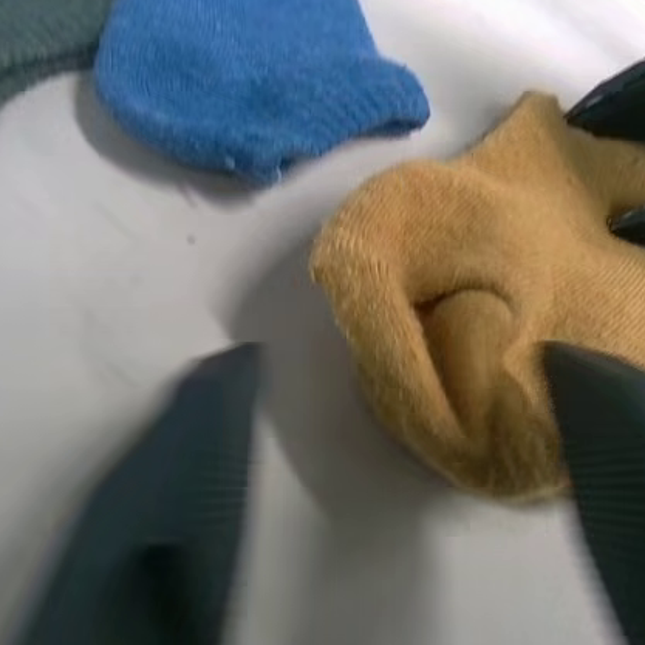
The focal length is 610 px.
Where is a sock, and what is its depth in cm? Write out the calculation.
Pixel: (242, 65)
Opposite edges: (96, 62), (392, 62)
Size in the image = 392 - 96 = 296 px
Actual size: about 8.6 cm
Distance from the camera = focal length * actual size / size in the image = 610 * 8.6 / 296 = 17.7 cm
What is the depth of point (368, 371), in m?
0.11
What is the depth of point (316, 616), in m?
0.10
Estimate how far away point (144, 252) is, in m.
0.13
